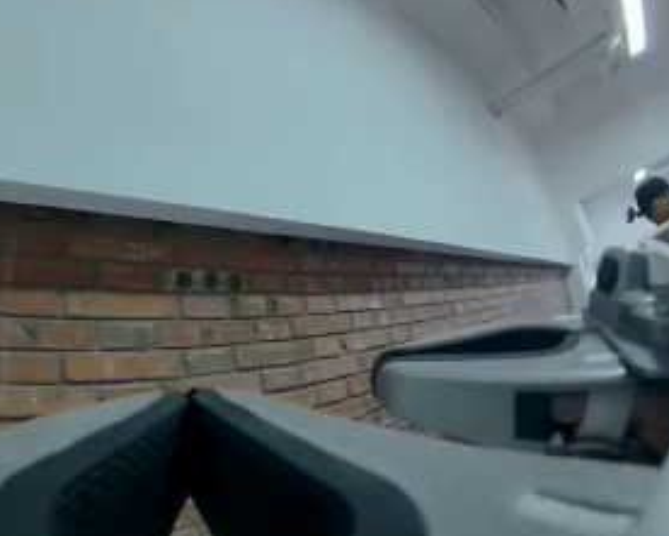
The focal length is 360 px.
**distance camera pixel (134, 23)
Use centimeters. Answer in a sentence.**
Measured from the camera, pixel (134, 23) is 61.5 centimeters away.

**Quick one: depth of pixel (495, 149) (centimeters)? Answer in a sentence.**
Seen from the camera, pixel (495, 149) lies at a depth of 300.2 centimeters.

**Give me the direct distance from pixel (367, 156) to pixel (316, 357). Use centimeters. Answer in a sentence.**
A string stretched from pixel (367, 156) to pixel (316, 357) would measure 65.0 centimeters.

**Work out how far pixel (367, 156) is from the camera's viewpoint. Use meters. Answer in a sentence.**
Relative to the camera, pixel (367, 156) sits at a depth of 1.203 meters.

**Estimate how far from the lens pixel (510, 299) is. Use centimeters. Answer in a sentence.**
The distance from the camera to pixel (510, 299) is 256.2 centimeters.

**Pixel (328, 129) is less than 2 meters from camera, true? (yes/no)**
yes

